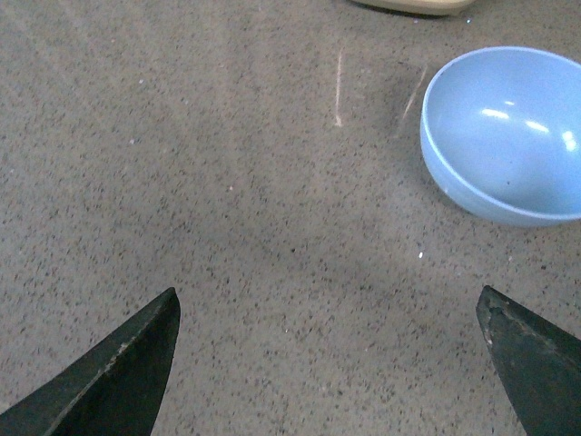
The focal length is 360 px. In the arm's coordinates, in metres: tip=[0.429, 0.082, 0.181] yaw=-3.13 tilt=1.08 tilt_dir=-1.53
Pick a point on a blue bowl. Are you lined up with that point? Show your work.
Blue bowl: pixel (508, 136)
Where the gripper would land if lowered straight down: (311, 378)
Error right in the image ~ 0.161 m
Error up in the image ~ 0.176 m
Image right, in the arm's axes = (cos(yaw), sin(yaw)) = (cos(-3.13), sin(-3.13)) = (-1.000, -0.012)
Image up, in the arm's axes = (-sin(yaw), cos(yaw)) = (0.012, -1.000)
Move = error right * image right + error up * image up = 0.161 * (-1.000, -0.012) + 0.176 * (0.012, -1.000) = (-0.159, -0.178) m
Goal = tip + move = (0.429, 0.082) + (-0.159, -0.178) = (0.270, -0.096) m
Length of the move = sqrt((-0.159)**2 + (-0.178)**2) = 0.239 m
Lined up (within 0.02 m)? 0.239 >= 0.02, so no
